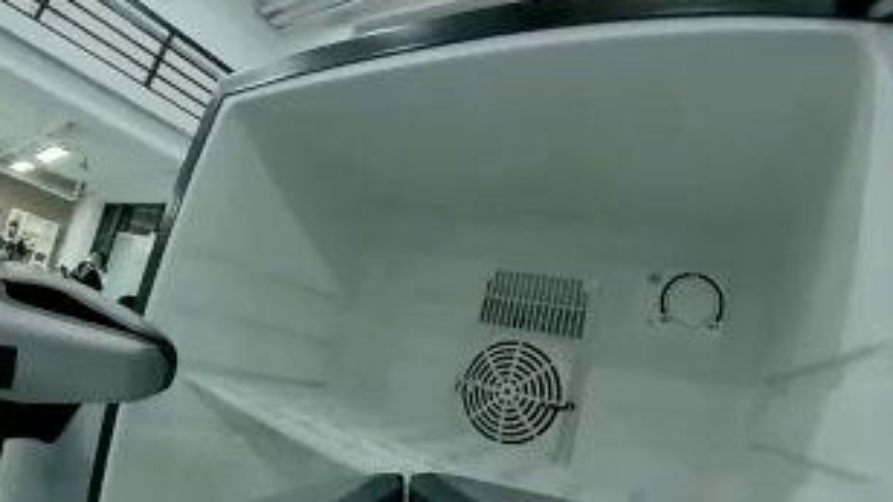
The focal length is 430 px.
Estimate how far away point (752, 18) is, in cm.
12.2
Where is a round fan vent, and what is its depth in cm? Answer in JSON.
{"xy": [508, 390], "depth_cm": 33.2}
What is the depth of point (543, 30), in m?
0.167
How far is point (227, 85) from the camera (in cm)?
30.0
